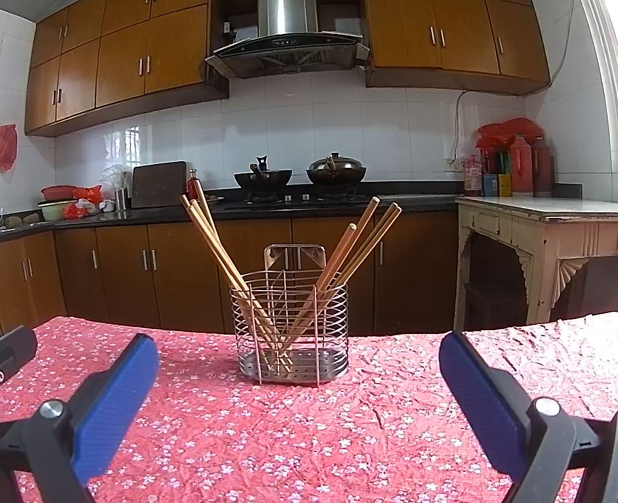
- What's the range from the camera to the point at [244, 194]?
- 2.12 meters
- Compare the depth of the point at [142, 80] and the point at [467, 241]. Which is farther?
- the point at [142, 80]
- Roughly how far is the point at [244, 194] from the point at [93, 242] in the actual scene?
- 0.99 meters
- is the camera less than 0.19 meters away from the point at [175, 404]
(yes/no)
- no
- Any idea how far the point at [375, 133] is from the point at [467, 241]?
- 0.97 meters
